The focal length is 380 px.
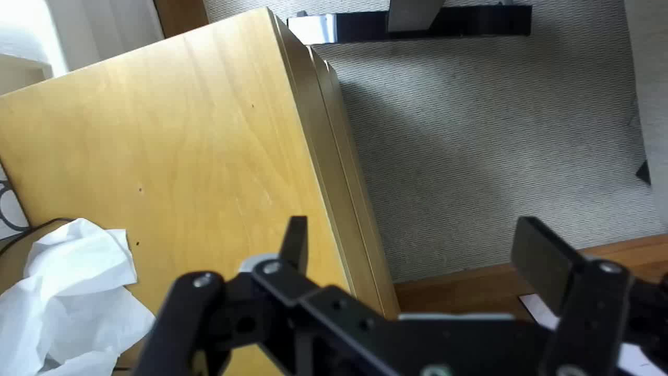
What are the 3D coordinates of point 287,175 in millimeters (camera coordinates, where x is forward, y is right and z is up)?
(408, -51, 15)

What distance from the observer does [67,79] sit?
0.422 meters

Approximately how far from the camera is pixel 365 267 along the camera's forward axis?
614 millimetres

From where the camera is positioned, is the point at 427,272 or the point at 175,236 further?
the point at 427,272

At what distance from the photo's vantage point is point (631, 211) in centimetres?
118.5

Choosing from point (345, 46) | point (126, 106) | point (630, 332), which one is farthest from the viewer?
point (345, 46)

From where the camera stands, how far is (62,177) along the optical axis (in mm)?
441

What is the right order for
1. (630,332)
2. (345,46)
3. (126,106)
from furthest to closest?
(345,46) → (126,106) → (630,332)

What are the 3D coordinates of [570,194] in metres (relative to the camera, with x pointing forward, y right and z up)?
(1.197, 0.733, -0.016)

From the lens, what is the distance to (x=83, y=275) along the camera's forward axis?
418 mm

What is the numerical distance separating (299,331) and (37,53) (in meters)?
0.593

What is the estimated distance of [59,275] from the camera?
408mm

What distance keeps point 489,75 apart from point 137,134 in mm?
1050

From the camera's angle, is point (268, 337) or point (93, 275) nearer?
point (268, 337)

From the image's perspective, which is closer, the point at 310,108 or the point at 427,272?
the point at 310,108

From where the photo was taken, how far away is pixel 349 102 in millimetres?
1227

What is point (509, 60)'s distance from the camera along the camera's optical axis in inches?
45.38

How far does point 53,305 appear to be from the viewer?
0.398 metres

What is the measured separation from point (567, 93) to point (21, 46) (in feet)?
4.204

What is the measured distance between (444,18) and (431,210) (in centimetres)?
58.4

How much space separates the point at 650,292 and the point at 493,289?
1.227m

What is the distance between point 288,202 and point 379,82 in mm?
889

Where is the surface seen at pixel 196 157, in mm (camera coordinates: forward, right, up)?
(418, -152, 34)
